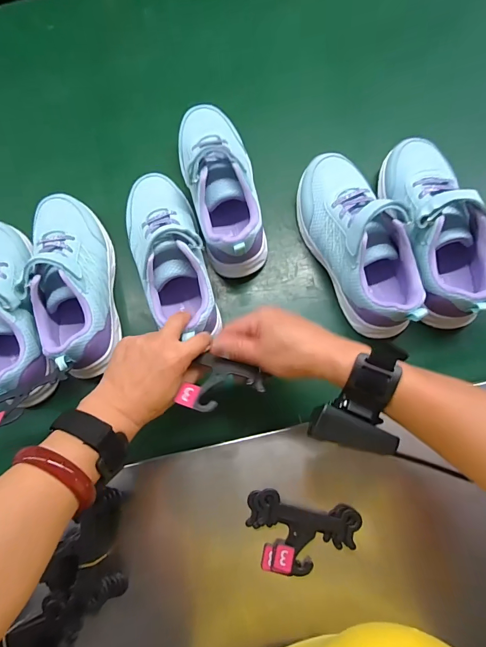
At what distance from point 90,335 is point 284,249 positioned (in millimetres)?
268

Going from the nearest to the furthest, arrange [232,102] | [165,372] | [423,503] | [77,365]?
[165,372], [77,365], [423,503], [232,102]

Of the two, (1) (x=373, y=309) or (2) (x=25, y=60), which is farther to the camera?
(2) (x=25, y=60)

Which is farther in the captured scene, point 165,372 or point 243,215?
point 243,215

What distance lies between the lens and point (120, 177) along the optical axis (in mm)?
539

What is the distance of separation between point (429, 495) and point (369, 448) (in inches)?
8.12

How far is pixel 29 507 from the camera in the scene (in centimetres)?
23.3

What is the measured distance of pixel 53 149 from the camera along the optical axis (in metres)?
0.581

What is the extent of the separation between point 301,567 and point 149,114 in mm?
659

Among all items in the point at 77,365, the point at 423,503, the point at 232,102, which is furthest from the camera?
the point at 232,102

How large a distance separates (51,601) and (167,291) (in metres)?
0.340

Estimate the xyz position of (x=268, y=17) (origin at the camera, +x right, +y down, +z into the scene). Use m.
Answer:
(0.040, -0.493, 0.608)

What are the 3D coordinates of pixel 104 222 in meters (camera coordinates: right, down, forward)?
(-0.191, -0.139, 0.497)

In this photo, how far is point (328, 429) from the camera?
0.304 metres

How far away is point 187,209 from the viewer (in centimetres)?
47.4

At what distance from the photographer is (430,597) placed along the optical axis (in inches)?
16.34

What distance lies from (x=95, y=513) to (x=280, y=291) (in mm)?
328

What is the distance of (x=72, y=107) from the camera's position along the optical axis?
0.593 metres

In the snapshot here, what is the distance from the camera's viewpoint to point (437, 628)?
40.2cm

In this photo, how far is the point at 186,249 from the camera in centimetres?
40.0

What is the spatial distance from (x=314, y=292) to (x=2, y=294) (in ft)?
1.198

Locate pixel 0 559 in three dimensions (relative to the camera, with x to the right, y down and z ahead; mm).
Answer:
(-148, 144, 209)

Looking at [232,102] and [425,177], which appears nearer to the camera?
[425,177]
